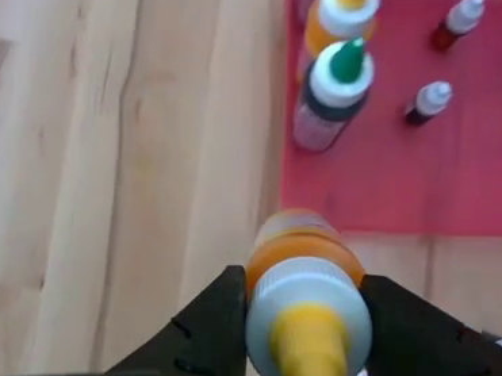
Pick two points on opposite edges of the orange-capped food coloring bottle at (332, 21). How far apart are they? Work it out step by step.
True size ≈ 3.4 cm
Edges: (307, 15), (373, 31)
Size in the image = √((373 - 307)² + (31 - 15)²) = 68 px
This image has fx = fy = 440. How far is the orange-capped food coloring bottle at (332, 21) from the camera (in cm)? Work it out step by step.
Distance = focal length × true size / size in the image = 440 × 3.4 / 68 = 22.0 cm
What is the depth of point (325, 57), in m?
0.200
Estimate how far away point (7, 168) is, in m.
0.287
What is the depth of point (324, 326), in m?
0.083
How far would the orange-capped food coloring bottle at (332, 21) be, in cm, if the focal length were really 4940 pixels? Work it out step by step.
Distance = focal length × true size / size in the image = 4940 × 3.4 / 68 = 247.0 cm
